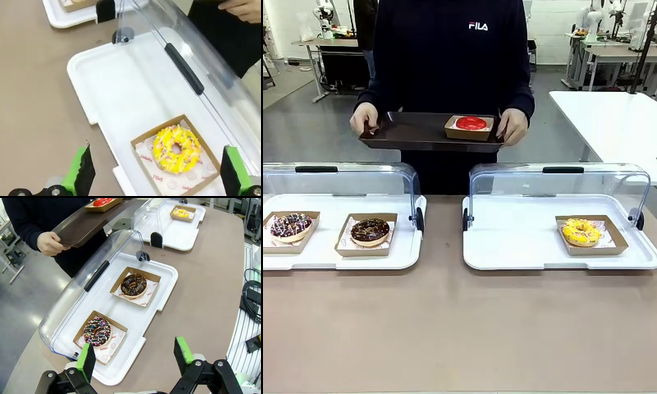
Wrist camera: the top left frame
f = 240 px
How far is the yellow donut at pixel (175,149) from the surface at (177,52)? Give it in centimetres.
20.1

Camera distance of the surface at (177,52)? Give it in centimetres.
33.7

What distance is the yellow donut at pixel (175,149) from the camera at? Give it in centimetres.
44.9

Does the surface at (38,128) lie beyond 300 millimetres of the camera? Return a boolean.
true

